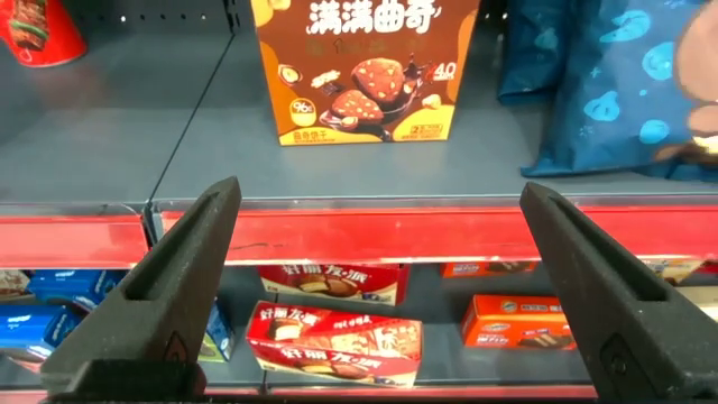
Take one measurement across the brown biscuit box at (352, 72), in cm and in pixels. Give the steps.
True span ≈ 12.8 cm
Opposite edges: (265, 72), (462, 72)
Span in the image = 462 − 265 = 197 px
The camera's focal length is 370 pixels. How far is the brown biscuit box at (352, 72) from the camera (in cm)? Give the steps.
Depth = focal length × true span ÷ span in the image = 370 × 12.8 ÷ 197 = 24.0 cm
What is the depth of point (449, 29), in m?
0.218
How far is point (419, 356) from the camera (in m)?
0.481
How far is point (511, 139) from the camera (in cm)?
28.6
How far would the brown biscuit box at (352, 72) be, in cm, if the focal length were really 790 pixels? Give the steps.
Depth = focal length × true span ÷ span in the image = 790 × 12.8 ÷ 197 = 51.3 cm
